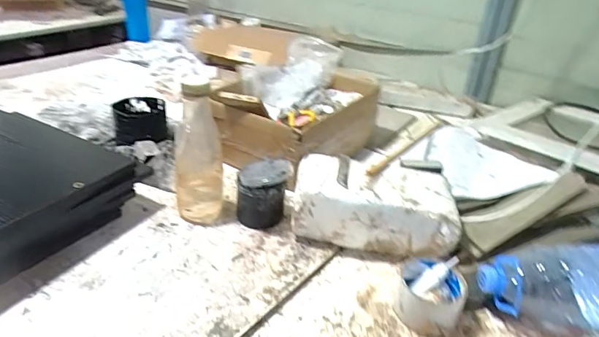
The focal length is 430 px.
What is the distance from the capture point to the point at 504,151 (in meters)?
0.914

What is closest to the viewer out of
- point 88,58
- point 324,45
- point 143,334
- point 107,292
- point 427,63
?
point 143,334

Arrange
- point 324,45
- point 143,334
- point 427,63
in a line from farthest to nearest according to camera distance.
1. point 427,63
2. point 324,45
3. point 143,334

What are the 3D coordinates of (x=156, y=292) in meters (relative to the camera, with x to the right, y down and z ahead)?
(-0.186, 0.162, 0.558)

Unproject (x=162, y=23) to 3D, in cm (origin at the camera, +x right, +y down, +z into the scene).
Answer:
(-85.6, -90.7, 267.2)

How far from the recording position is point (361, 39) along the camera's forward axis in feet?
4.678

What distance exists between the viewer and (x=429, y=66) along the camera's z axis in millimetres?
1334

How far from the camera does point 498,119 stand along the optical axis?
97.5 centimetres

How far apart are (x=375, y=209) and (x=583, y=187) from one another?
1.316ft

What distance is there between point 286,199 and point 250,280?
0.225m

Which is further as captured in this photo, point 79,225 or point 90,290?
point 79,225

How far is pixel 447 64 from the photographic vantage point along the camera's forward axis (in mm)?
1257

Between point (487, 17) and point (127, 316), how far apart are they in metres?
1.113

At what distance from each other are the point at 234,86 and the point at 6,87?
810 millimetres

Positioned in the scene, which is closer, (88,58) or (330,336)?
(330,336)

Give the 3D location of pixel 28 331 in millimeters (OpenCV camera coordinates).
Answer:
(-314, 189, 494)

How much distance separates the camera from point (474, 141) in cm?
95.8

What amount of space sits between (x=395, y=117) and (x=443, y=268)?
2.278ft

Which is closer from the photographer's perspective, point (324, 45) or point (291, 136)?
point (291, 136)

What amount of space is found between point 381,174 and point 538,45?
74.6 centimetres

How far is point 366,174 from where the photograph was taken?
637mm

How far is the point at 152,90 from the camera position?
1.338 m

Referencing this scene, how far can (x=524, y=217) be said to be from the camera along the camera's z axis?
68.0 centimetres
